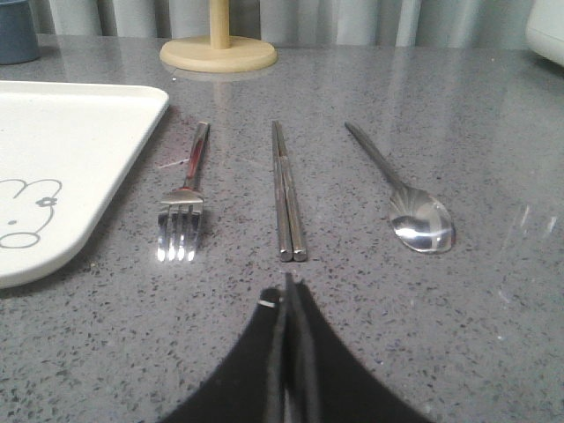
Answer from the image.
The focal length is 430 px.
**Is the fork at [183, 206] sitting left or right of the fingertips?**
left

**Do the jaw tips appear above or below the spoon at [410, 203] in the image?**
below

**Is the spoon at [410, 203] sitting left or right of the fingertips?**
right

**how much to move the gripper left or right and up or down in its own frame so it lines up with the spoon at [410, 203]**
right 7.9 centimeters; down 2.7 centimeters

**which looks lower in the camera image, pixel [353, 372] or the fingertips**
pixel [353, 372]

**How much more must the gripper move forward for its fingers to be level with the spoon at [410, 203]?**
16.1 centimeters

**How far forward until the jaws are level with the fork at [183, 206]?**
12.9 centimeters

